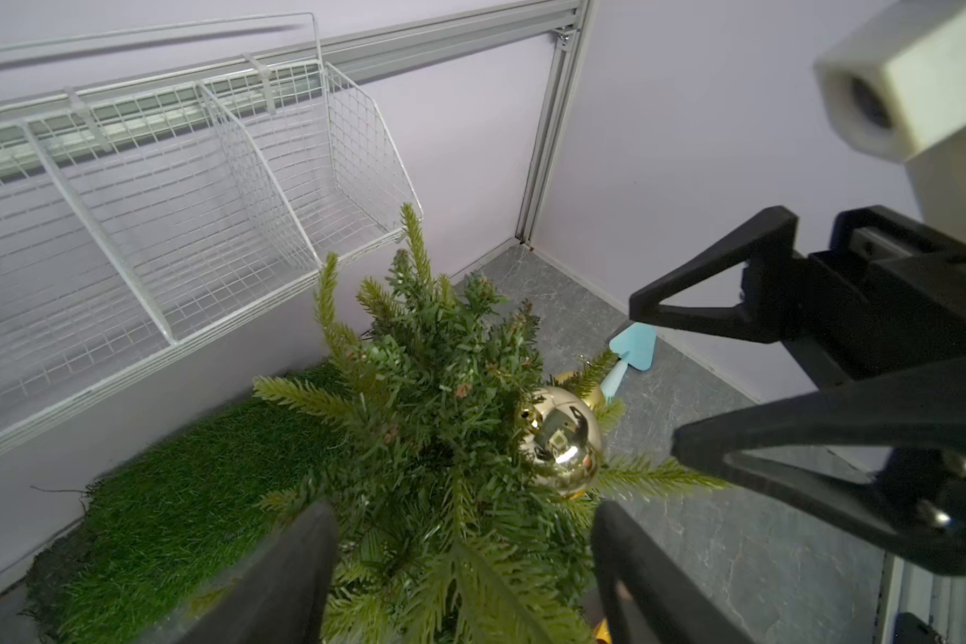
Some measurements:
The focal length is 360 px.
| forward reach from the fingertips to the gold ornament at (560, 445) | 2.8 in |
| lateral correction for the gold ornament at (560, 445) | right |
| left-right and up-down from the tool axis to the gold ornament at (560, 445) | 2.0 in to the right / 1.8 in down |
